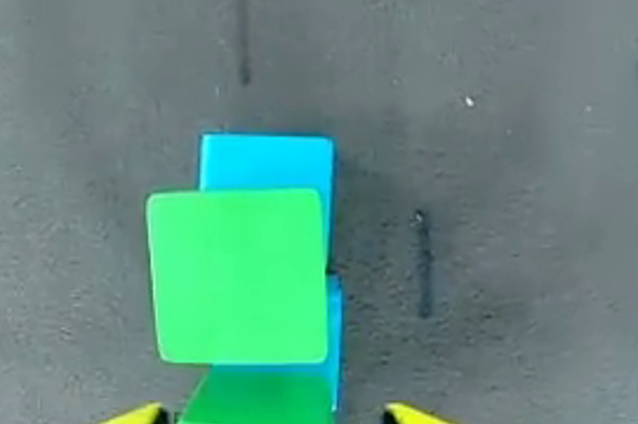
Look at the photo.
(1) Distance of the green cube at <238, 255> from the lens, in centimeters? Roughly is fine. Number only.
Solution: 8
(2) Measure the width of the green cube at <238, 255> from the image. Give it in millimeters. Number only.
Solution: 29
